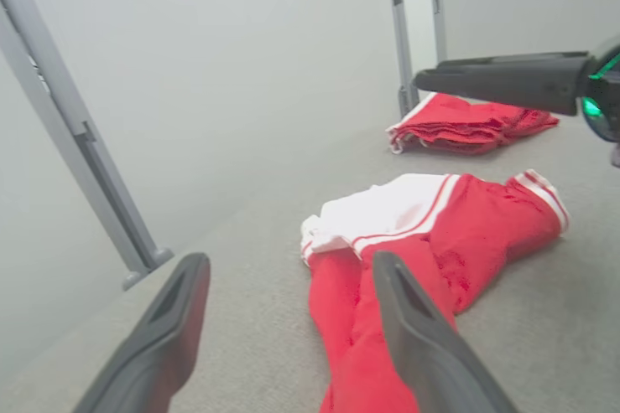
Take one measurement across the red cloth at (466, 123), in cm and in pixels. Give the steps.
True size ~ 19.0 cm
Endpoints: (399, 122), (555, 125)
Size in pixels = sqrt((555 - 399)**2 + (125 - 122)**2) = 156 px
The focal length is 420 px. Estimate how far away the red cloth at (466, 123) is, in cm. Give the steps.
Distance = focal length * true size / size in pixels = 420 * 19.0 / 156 = 51.2 cm
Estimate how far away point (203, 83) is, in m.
0.795
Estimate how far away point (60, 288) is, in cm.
65.1
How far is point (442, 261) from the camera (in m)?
0.311
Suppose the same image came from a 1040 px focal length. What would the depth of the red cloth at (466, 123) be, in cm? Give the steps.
Distance = focal length * true size / size in pixels = 1040 * 19.0 / 156 = 126.7 cm
